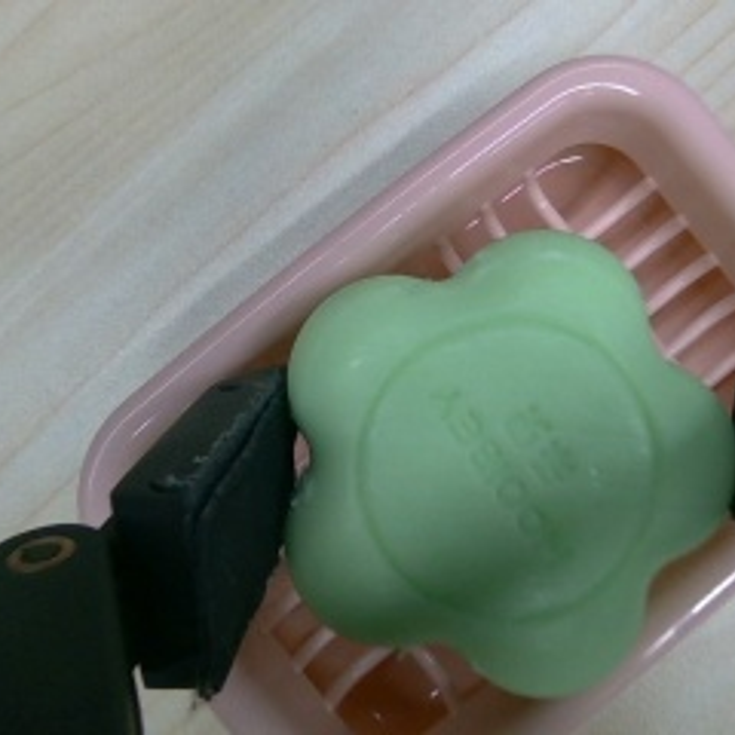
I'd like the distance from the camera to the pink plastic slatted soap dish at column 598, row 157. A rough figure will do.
around 5 in
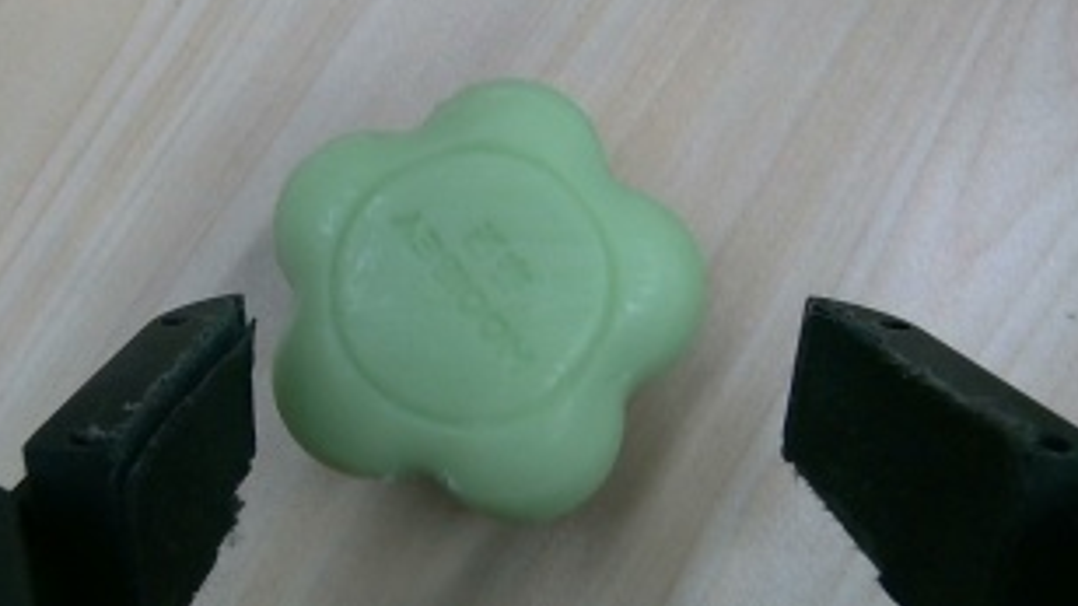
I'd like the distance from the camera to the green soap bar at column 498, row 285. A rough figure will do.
around 4 in
